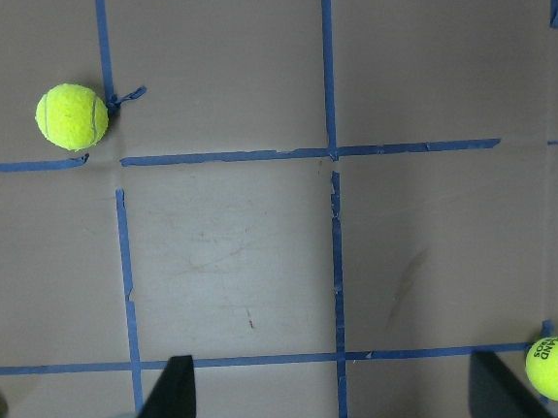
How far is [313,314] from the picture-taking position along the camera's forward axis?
52.3 cm

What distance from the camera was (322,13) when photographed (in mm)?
474

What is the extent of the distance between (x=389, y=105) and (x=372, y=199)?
0.345ft

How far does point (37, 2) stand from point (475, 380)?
542mm

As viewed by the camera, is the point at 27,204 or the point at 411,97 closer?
the point at 411,97

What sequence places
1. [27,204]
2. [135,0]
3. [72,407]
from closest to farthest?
[135,0], [27,204], [72,407]

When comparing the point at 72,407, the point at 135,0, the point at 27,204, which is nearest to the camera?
the point at 135,0

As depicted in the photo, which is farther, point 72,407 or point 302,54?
point 72,407

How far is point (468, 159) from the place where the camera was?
0.491 m

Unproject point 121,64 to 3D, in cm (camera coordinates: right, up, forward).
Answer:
(-17.0, 15.6, 48.8)

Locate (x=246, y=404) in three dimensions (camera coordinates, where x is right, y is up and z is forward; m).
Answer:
(-0.039, -0.234, 0.542)

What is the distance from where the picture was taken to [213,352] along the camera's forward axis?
534mm

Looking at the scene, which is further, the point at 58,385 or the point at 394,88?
the point at 58,385

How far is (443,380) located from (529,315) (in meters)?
0.126

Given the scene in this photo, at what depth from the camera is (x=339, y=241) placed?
0.509 meters

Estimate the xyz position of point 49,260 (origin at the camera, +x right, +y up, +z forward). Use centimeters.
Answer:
(-26.3, -5.9, 52.4)

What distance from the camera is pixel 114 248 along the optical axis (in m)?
0.519

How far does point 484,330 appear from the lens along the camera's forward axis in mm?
519

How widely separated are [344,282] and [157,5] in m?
0.367

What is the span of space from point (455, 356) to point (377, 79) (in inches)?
13.16

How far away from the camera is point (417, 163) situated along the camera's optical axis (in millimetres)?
493

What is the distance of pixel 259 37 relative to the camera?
47.9 cm

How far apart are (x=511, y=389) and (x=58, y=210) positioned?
50.6cm
